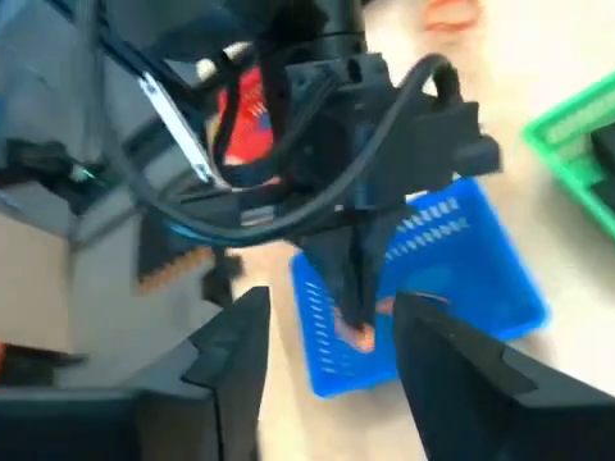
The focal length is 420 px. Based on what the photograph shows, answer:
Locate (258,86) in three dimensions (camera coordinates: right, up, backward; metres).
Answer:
(-0.061, 0.176, -0.505)

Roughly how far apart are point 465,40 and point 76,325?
2.122 m

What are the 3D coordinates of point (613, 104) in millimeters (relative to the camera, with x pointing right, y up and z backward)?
(204, 85, -283)

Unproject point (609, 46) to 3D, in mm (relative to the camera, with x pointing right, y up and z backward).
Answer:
(243, 148, -341)

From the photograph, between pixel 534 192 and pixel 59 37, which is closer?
pixel 534 192

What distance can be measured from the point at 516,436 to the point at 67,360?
223.4cm

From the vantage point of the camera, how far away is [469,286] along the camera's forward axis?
31.3 cm

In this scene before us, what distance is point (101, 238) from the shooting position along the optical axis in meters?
2.205

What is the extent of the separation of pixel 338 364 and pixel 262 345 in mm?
239

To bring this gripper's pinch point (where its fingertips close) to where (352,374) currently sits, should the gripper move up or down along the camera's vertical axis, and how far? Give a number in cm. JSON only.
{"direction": "down", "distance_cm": 9.1}

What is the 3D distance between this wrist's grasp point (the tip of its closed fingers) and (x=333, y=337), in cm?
22.6

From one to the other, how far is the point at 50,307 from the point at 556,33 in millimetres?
2275

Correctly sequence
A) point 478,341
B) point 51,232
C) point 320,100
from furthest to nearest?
point 51,232, point 320,100, point 478,341

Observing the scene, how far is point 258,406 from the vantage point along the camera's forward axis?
0.090m

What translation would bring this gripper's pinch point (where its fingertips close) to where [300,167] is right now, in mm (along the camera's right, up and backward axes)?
(-11, 50, -91)

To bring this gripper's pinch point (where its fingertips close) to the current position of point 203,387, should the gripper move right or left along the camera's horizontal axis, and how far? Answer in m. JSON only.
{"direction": "left", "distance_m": 0.022}

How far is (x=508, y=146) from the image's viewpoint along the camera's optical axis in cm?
34.9

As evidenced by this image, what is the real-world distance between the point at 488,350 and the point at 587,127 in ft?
0.945

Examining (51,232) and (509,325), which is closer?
(509,325)

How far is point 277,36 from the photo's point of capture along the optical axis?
0.628ft

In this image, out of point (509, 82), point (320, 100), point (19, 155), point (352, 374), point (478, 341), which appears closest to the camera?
point (478, 341)

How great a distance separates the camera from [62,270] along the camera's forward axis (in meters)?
2.228

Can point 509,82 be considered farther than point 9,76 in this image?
No

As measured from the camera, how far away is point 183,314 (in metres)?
1.620

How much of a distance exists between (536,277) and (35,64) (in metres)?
4.634

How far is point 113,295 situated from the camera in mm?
1930

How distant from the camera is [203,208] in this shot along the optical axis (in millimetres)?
185
